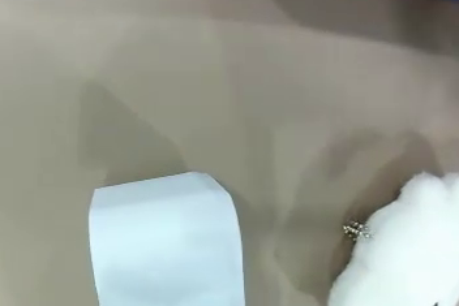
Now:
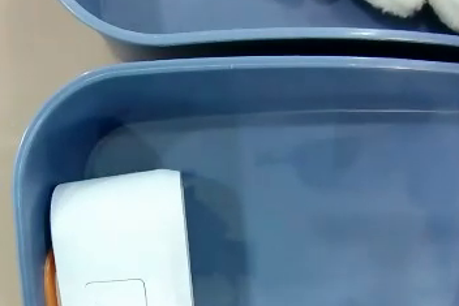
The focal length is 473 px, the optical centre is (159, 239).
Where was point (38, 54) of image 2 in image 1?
out of view
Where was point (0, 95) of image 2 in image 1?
out of view
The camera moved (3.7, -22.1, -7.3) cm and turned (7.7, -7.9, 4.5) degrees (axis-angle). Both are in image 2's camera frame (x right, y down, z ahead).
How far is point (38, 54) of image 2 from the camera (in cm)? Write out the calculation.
Match in image 1: out of view, so can't triangulate
Depth by eye ≈ 23.4 cm
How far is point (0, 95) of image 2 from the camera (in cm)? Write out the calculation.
Match in image 1: out of view, so can't triangulate
Depth by eye ≈ 23.7 cm
